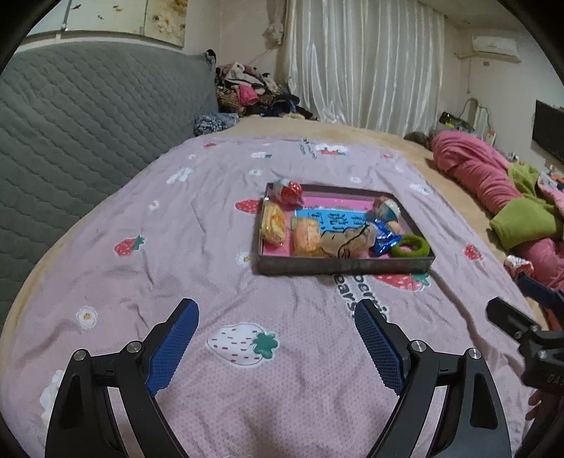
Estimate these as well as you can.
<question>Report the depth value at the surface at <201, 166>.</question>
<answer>0.590 m or so.</answer>
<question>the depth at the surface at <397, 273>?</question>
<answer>Approximately 0.320 m.</answer>
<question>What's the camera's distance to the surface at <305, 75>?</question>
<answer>Estimated at 1.923 m.</answer>
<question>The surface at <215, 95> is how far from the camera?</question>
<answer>About 1.395 m.</answer>
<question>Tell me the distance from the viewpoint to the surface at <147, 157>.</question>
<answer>The depth is 0.697 m.</answer>
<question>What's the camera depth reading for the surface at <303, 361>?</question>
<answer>Depth: 0.205 m.</answer>
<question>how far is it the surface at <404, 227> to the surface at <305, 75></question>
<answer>Looks like 2.381 m.</answer>
